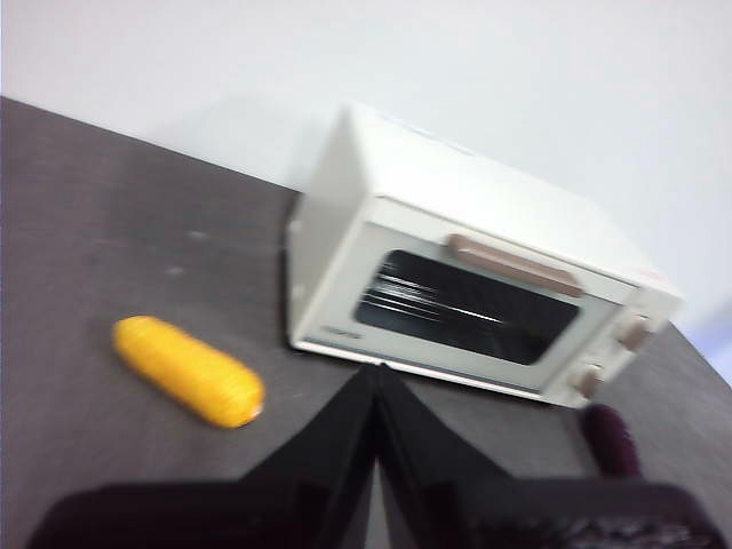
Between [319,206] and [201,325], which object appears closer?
[201,325]

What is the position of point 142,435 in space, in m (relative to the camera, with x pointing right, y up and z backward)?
(-0.168, -0.116, -0.379)

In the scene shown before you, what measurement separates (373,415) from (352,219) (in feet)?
1.045

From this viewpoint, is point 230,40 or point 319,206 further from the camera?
point 230,40

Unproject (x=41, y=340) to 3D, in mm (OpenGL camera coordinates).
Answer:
(-257, -50, -404)

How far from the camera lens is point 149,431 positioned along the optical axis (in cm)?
38.3

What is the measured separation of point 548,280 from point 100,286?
0.399 meters

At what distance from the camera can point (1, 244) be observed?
1.512 ft

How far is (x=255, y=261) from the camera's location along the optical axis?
0.609 meters

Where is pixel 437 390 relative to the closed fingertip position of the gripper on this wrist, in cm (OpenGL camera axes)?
(6.7, -9.6, -44.2)

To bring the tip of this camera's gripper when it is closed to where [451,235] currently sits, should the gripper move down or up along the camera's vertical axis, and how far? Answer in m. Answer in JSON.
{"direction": "up", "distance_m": 0.063}

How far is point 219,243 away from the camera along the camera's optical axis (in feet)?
1.990

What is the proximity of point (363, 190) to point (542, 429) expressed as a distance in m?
0.361

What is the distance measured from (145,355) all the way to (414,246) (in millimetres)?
230

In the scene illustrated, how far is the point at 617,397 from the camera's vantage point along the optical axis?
0.722 meters

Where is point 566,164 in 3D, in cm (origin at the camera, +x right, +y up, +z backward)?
(32.0, 18.5, -86.8)

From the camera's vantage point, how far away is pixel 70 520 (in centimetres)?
5.3

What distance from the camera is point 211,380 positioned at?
39.7 centimetres

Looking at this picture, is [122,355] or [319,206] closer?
[122,355]

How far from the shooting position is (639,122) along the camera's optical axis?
848mm

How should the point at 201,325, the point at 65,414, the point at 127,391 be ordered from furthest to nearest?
the point at 201,325 → the point at 127,391 → the point at 65,414

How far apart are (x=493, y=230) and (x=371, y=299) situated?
0.400 feet

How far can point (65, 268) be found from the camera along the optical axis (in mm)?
473

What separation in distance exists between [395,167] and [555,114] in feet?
1.549

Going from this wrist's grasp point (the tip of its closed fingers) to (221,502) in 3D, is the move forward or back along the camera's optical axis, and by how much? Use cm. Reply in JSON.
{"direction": "back", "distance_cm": 6.9}

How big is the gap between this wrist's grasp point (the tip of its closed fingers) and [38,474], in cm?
31.0

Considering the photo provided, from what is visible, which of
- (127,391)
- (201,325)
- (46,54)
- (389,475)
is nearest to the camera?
(389,475)
